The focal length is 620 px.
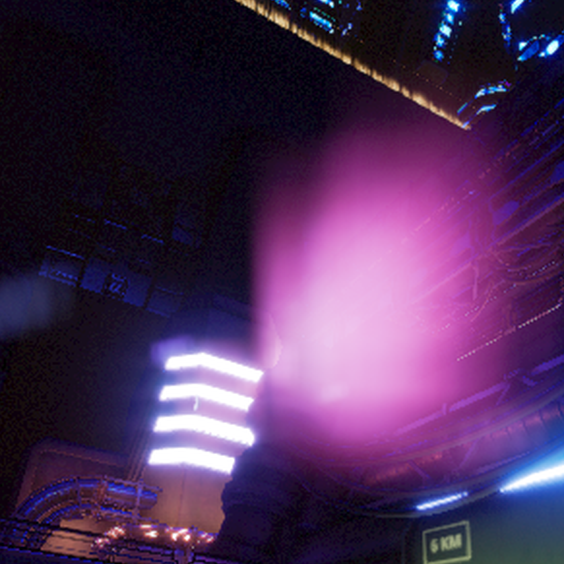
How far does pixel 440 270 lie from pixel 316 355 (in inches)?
987

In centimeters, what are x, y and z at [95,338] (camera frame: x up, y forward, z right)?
(-725, 7510, -2290)

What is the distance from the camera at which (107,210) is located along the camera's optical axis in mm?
74486

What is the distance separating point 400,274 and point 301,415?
28.9 m

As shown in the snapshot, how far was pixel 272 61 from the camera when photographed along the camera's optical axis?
73648 millimetres

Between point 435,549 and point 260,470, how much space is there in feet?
22.9

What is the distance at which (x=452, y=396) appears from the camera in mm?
20438

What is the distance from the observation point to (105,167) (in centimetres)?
7551

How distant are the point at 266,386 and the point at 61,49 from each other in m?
57.1

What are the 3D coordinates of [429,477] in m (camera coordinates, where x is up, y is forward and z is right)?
(-5.11, 15.56, 3.79)

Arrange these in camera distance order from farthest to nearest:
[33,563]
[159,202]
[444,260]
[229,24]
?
[159,202] > [229,24] > [444,260] > [33,563]

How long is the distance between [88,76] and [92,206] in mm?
13337

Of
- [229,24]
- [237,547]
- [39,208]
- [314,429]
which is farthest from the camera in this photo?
[229,24]

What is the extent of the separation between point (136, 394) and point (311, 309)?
60.0 feet

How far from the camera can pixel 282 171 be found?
251ft

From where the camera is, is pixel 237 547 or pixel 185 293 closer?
pixel 237 547

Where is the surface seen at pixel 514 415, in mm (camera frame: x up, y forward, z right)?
(-2584, 11601, 4379)

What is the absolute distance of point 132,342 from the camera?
7733cm

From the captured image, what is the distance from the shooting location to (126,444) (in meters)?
49.2

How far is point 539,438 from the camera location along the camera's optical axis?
1384 cm

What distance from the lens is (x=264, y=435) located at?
801 inches

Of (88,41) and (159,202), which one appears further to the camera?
(159,202)

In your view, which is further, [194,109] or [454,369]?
[194,109]
